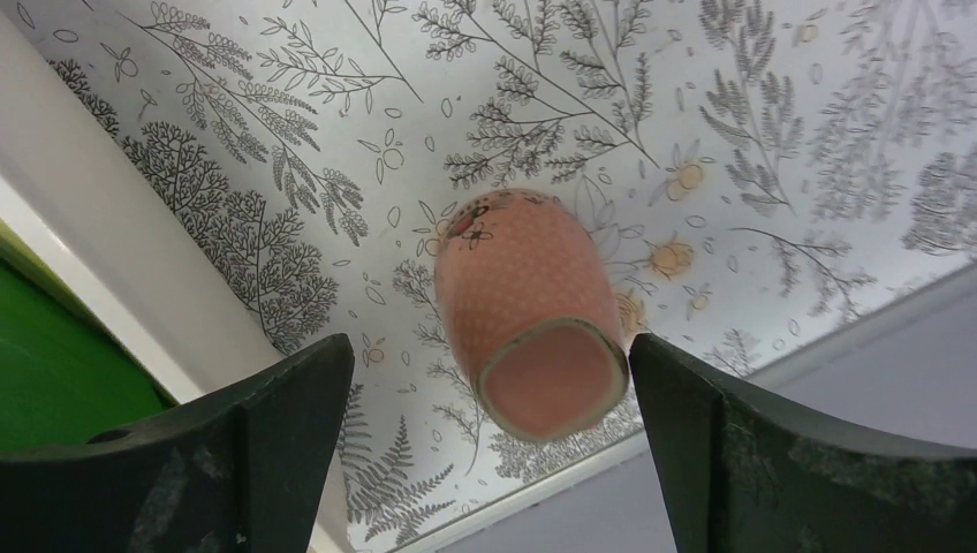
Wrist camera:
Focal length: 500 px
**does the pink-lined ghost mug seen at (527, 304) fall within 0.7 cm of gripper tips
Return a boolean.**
false

